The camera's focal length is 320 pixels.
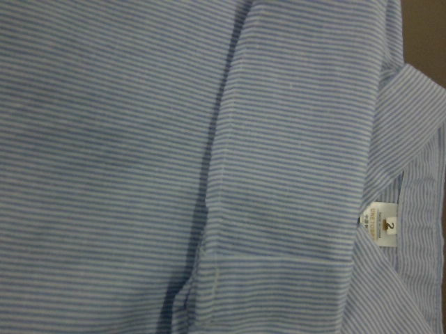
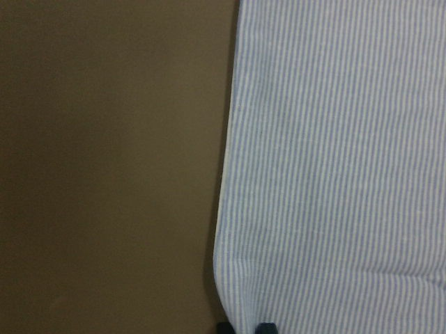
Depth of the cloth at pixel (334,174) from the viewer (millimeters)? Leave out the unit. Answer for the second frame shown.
153
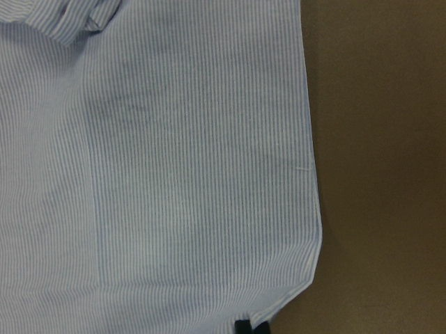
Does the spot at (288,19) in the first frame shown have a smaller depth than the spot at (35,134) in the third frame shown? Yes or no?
yes
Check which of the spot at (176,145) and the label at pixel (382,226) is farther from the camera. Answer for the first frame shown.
label at pixel (382,226)
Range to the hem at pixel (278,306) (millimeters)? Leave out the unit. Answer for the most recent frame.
202
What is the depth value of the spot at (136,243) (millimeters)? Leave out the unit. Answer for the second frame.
155
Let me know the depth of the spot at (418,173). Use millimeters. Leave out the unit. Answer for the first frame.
196
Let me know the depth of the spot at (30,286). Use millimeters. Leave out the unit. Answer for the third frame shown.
232
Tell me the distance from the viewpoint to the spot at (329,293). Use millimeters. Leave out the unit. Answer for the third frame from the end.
157
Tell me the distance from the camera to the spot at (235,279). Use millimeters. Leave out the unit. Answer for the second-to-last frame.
150
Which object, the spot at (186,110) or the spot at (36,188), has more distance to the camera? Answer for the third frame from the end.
spot at (186,110)
